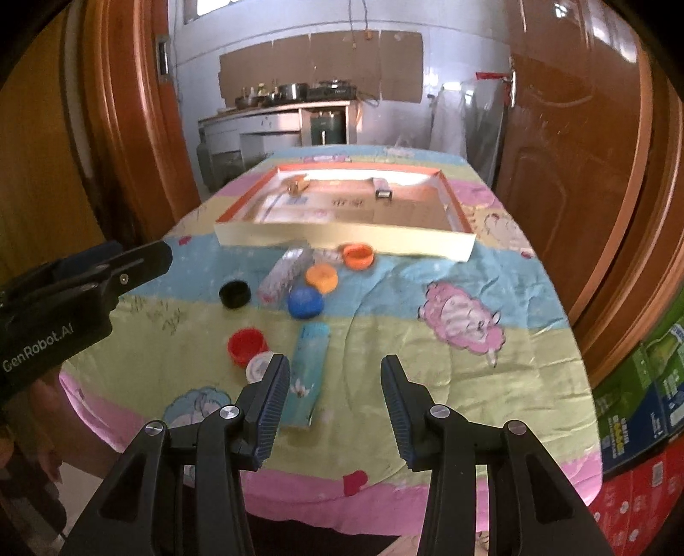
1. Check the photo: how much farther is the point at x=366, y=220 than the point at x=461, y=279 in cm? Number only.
8.1
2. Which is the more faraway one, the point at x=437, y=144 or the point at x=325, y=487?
point at x=437, y=144
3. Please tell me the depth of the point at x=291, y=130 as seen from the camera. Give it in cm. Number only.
161.4
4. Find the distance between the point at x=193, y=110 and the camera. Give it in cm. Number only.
191.2
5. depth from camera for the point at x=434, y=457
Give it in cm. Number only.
6.0
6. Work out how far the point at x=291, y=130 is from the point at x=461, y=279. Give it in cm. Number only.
184.3
